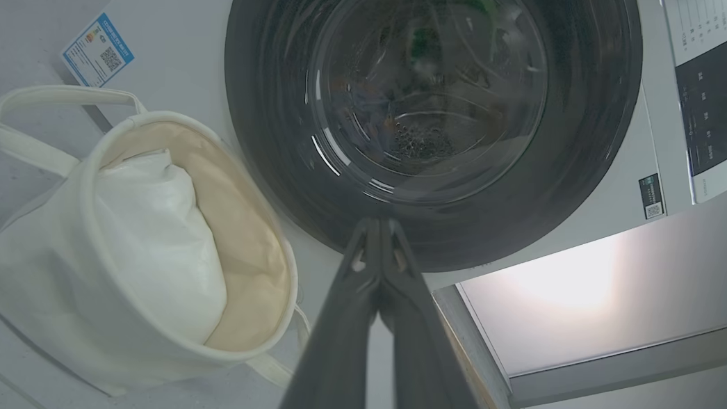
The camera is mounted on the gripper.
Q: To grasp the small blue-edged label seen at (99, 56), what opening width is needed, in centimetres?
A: 7.1 cm
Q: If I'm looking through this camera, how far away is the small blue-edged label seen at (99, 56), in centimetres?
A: 47.8 cm
